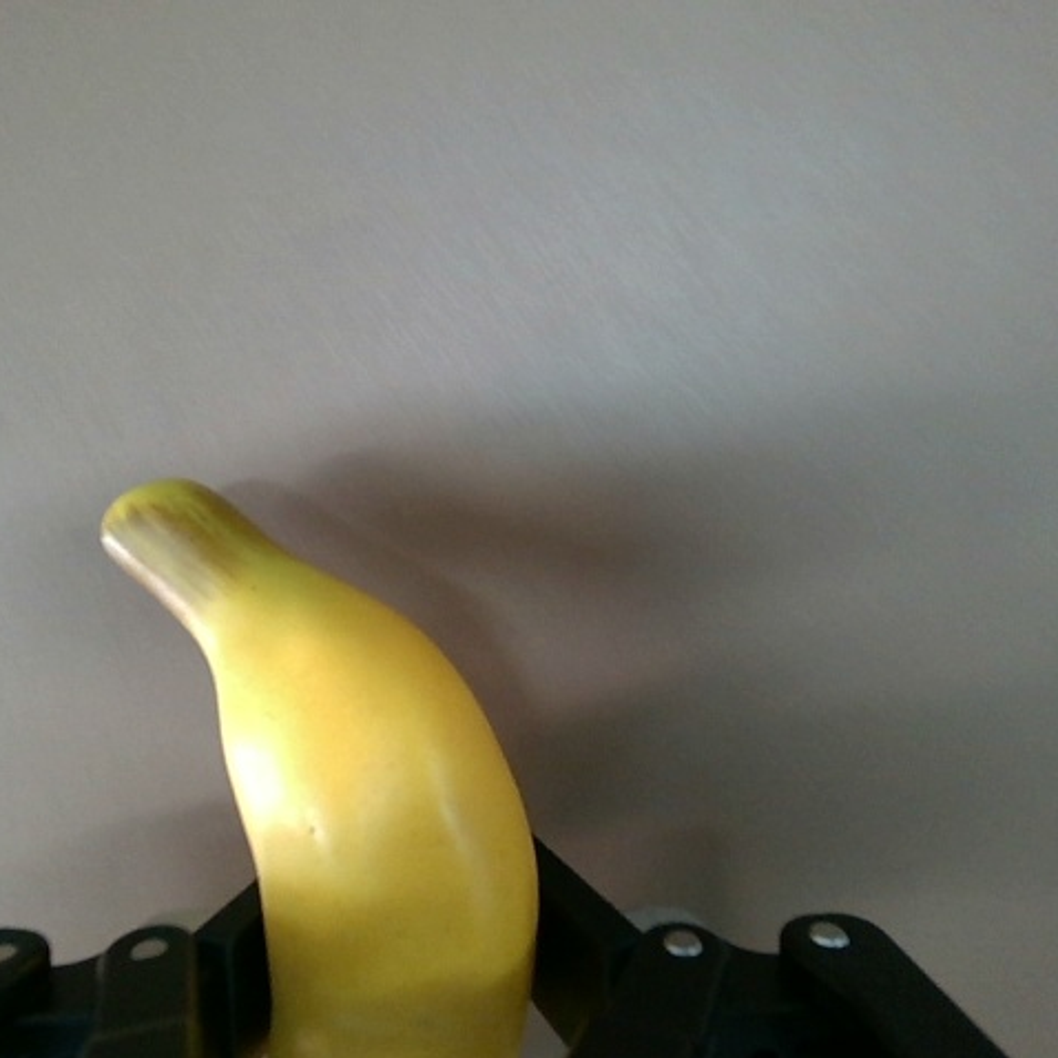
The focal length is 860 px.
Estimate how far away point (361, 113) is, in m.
0.139
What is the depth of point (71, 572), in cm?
15.6
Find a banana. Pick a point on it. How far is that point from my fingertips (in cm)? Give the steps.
Where the fingertips would meet: at (426, 865), depth ≈ 16.4 cm
Banana: at (368, 769), depth ≈ 10.3 cm
Ahead = object depth - fingertip depth = 10.3 - 16.4 = -6.1 cm
Right of the fingertips ≈ -0.3 cm
Down from the fingertips ≈ -3.5 cm
Straight-line distance = √(ahead² + right² + down²) = √((-6.1)² + (-0.3)² + (-3.5)²) = 7.0 cm
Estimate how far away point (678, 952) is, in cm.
10.8
